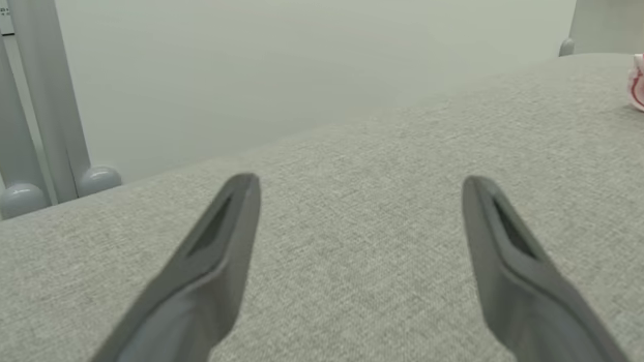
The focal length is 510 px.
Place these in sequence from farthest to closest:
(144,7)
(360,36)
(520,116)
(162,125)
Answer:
1. (360,36)
2. (162,125)
3. (144,7)
4. (520,116)

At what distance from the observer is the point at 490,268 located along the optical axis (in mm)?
88

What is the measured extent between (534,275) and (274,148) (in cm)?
22.1

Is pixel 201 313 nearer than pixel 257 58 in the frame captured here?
Yes

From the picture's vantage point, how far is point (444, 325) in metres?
0.153

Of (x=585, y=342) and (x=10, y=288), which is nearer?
(x=585, y=342)

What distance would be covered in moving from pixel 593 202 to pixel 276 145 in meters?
0.166

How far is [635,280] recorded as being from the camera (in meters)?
0.171

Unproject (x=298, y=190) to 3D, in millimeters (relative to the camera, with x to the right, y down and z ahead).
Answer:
(-10, 4, 233)

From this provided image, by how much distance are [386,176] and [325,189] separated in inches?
1.25

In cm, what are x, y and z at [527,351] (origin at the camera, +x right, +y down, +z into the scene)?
(3.1, 2.6, 7.6)

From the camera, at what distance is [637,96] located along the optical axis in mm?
323

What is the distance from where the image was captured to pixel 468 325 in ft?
0.501

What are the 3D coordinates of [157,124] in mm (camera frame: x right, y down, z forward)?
(-178, -62, 559)

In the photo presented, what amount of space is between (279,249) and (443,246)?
0.061 meters

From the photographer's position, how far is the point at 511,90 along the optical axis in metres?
0.383

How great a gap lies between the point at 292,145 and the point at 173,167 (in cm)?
33.6

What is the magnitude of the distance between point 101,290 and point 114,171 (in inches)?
16.05

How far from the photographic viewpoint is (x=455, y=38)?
0.807m

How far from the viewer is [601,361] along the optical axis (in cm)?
6.6

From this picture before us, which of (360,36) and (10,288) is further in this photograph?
(360,36)

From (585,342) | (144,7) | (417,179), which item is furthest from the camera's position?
(144,7)

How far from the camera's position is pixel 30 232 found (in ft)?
0.705
